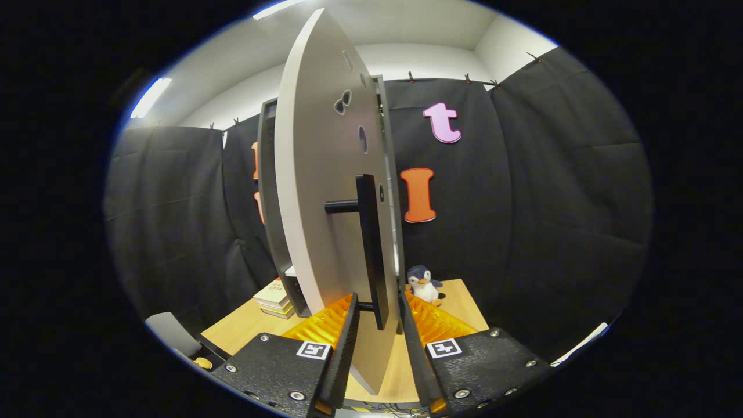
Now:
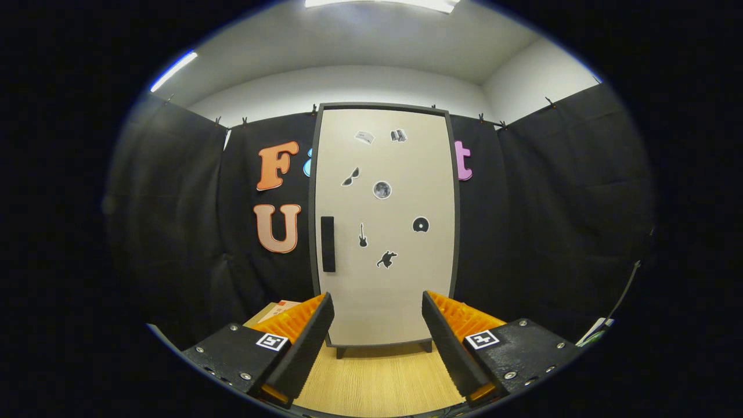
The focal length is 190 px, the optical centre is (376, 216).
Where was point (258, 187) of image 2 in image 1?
[254, 176]
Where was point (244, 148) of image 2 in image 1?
[240, 144]
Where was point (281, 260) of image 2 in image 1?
hidden
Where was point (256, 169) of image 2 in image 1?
[251, 161]
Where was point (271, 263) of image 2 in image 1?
hidden
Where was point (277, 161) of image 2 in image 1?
hidden
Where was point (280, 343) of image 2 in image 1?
on the gripper
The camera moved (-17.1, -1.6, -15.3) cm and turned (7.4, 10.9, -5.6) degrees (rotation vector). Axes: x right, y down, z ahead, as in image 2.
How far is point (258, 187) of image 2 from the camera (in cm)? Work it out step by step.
Same point in image 1: (254, 176)
Lens distortion: too large to triangulate
Depth by eye ≈ 97.2 cm
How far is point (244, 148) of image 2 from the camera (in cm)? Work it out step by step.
Same point in image 1: (240, 144)
Lens distortion: too large to triangulate
Depth by eye ≈ 96.1 cm
